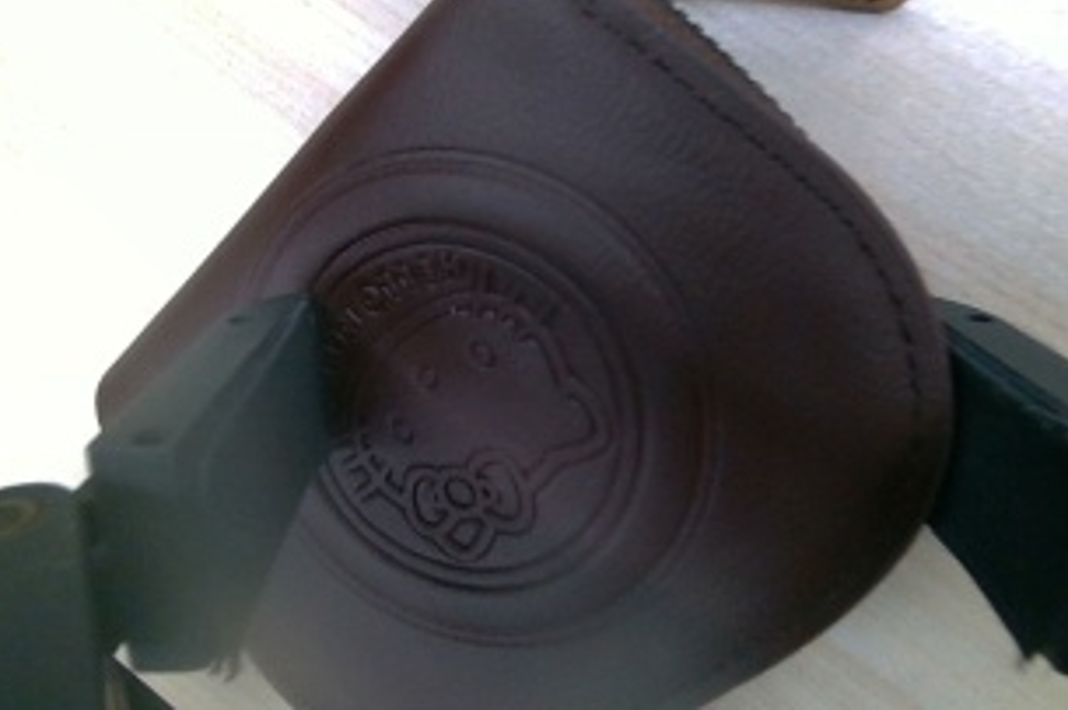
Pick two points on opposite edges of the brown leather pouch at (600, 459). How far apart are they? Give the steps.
Physical span ≈ 8.7 cm
Edges: (281, 176), (804, 641)
Span in pixels = √((804 - 281)² + (641 - 176)²) = 700 px
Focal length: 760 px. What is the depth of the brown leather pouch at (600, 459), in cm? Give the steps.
Depth = focal length · physical span / span in pixels = 760 · 8.7 / 700 = 9.4 cm
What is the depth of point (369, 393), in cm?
8.8
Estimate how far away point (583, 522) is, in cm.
9.3
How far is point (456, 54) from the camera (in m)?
0.086
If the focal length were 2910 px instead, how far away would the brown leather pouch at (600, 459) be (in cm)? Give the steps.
Depth = focal length · physical span / span in pixels = 2910 · 8.7 / 700 = 36.2 cm
